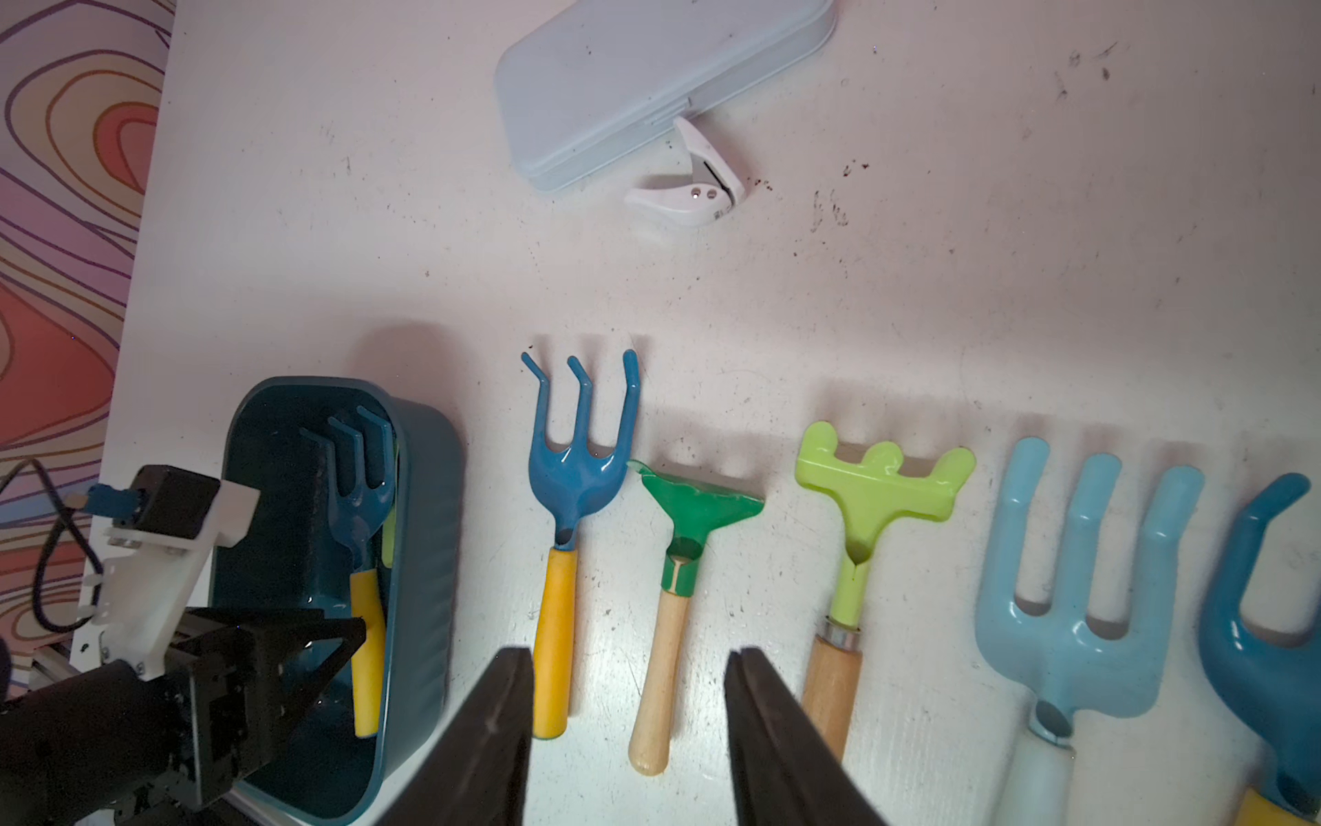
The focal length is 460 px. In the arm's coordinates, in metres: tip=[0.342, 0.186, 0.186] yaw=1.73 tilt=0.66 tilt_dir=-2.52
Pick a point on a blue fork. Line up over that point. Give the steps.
Blue fork: pixel (1080, 672)
Where the gripper would land: (743, 547)
Error right in the image ≈ 0.143 m
Error up in the image ≈ -0.040 m
Image right, in the arm's axes = (cos(yaw), sin(yaw)) = (cos(1.73), sin(1.73)) = (-0.159, 0.987)
Image up, in the arm's axes = (-sin(yaw), cos(yaw)) = (-0.987, -0.159)
Move = error right × image right + error up × image up = 0.143 × (-0.159, 0.987) + (-0.040) × (-0.987, -0.159) = (0.017, 0.148) m
Target = tip + move = (0.342, 0.186) + (0.017, 0.148) = (0.359, 0.334) m
Length of the move = √(0.017² + 0.148²) = 0.149 m
Lined up before the move (within 0.02 m)? 0.149 ≥ 0.02, so no
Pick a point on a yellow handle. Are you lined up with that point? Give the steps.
Yellow handle: pixel (369, 658)
Where the gripper would land: (743, 547)
Error right in the image ≈ -0.248 m
Error up in the image ≈ -0.079 m
Image right, in the arm's axes = (cos(yaw), sin(yaw)) = (cos(1.73), sin(1.73)) = (-0.159, 0.987)
Image up, in the arm's axes = (-sin(yaw), cos(yaw)) = (-0.987, -0.159)
Move = error right × image right + error up × image up = -0.248 × (-0.159, 0.987) + (-0.079) × (-0.987, -0.159) = (0.117, -0.232) m
Target = tip + move = (0.342, 0.186) + (0.117, -0.232) = (0.459, -0.046) m
Length of the move = √(0.117² + (-0.232)²) = 0.260 m
Lined up (within 0.02 m)? 0.260 ≥ 0.02, so no
